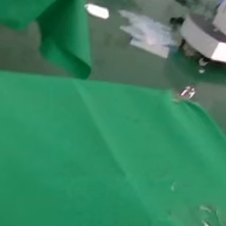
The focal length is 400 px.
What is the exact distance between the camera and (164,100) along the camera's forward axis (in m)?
0.872

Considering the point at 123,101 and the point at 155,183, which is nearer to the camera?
the point at 155,183

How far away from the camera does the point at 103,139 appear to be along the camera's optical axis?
2.234ft

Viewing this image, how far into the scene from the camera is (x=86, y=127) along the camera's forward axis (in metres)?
0.691

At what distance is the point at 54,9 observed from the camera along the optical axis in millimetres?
1418

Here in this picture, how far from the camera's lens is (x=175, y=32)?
3.524 m

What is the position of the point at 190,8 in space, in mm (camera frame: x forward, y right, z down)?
(4178, 802, -1066)

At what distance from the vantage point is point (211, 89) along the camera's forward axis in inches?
110.47

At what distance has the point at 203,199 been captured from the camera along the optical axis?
640 millimetres

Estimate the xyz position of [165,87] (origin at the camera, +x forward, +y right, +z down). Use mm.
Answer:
(2582, 338, -163)

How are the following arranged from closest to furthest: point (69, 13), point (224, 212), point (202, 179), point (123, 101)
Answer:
point (224, 212) < point (202, 179) < point (123, 101) < point (69, 13)

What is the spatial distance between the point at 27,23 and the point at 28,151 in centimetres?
87.3

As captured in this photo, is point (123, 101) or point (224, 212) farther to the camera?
point (123, 101)

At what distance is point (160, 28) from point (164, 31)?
0.140 feet

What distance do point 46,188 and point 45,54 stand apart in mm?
1006

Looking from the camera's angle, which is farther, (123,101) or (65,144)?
(123,101)

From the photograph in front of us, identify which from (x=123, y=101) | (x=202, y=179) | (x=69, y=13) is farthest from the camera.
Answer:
(x=69, y=13)

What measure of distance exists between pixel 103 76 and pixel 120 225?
74.79 inches

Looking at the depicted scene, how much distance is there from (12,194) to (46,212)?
0.161 feet

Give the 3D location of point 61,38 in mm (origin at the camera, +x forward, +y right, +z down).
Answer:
(1438, -180, -261)

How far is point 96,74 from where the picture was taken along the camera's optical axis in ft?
7.794

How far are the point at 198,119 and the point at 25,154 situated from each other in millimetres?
419

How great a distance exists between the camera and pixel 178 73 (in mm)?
2812
